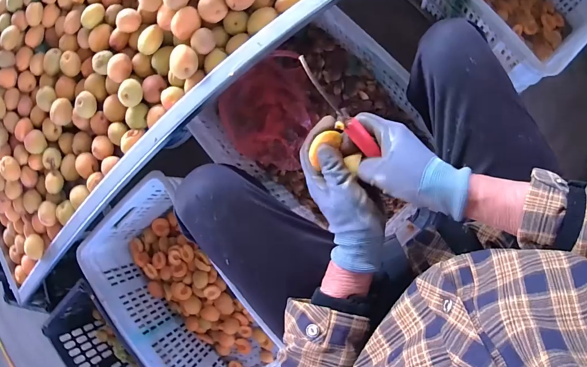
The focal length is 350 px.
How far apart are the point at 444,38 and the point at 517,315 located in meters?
0.319

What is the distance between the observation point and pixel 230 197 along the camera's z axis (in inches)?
16.16

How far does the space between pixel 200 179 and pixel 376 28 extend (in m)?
0.684

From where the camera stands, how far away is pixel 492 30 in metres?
0.569

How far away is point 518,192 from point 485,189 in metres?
0.033

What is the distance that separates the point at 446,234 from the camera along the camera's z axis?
0.390 meters

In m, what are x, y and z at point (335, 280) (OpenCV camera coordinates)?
(0.042, 0.104, 0.363)

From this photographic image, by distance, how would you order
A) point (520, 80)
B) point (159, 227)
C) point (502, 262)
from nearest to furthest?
point (502, 262) → point (520, 80) → point (159, 227)

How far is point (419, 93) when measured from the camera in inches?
17.10

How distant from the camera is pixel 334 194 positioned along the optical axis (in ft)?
1.123

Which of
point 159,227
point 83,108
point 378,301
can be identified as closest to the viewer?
point 378,301

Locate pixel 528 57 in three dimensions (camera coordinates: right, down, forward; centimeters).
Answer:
(42.3, -22.3, 50.3)

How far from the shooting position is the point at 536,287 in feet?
0.696

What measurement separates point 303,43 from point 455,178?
21.75 inches

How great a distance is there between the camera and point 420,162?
310mm

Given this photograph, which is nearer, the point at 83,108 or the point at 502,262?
the point at 502,262

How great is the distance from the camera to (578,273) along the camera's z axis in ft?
0.657

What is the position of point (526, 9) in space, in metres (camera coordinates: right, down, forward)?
(0.570, -0.427, 0.648)

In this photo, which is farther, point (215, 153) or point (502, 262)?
point (215, 153)

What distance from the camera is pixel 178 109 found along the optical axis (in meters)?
0.447

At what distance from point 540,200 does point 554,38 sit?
691mm

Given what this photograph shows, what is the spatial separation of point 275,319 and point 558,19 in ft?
3.152

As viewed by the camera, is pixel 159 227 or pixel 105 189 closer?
pixel 105 189
